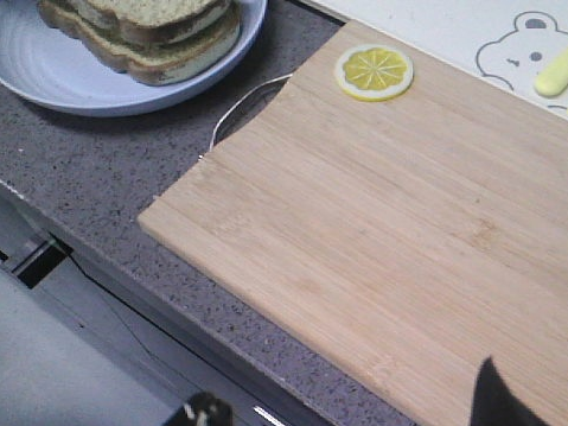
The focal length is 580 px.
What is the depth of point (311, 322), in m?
0.341
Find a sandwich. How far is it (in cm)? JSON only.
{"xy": [164, 42], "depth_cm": 42.8}
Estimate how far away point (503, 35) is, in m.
0.477
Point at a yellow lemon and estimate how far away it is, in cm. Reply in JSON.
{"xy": [371, 71], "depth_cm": 43.4}
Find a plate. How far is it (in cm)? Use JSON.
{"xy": [45, 65], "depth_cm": 46.6}
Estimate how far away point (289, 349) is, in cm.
34.7
